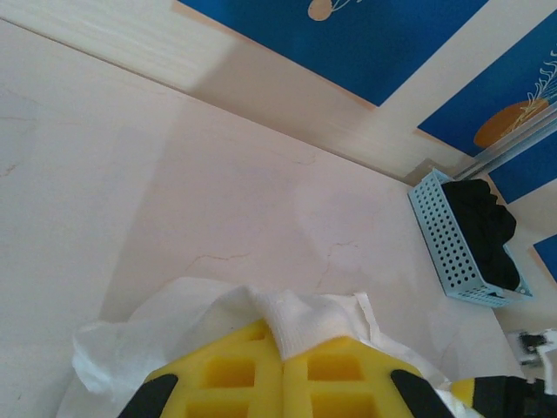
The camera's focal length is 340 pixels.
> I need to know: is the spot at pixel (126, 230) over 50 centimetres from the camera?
no
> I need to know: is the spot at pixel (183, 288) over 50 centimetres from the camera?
no
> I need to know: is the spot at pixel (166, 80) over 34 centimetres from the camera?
yes
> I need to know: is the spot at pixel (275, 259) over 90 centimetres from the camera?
no
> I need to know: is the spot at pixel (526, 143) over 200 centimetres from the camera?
no
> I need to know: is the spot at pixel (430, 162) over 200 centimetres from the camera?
no
